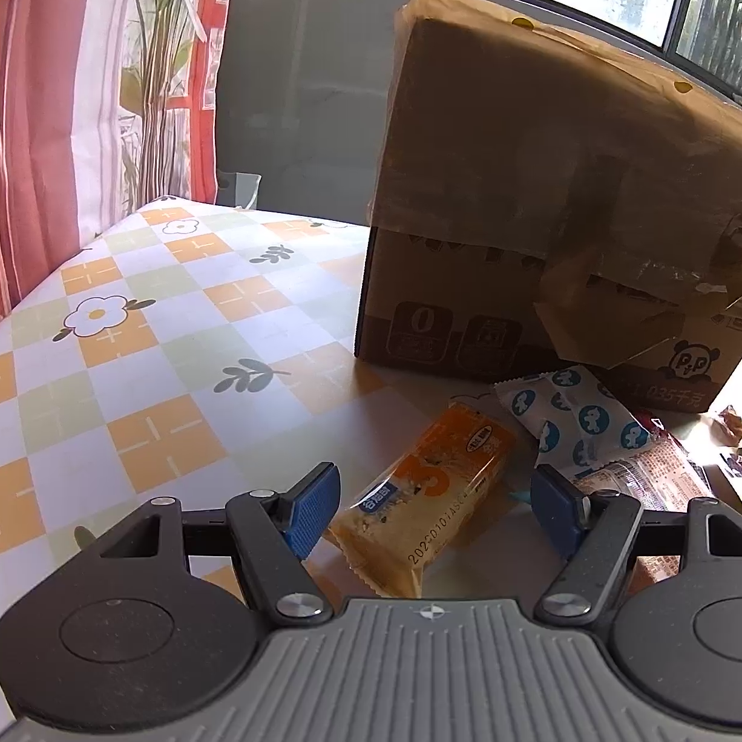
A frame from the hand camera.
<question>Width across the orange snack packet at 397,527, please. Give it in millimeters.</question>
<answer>~41 mm.</answer>
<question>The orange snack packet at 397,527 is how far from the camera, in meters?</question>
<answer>~0.175 m.</answer>
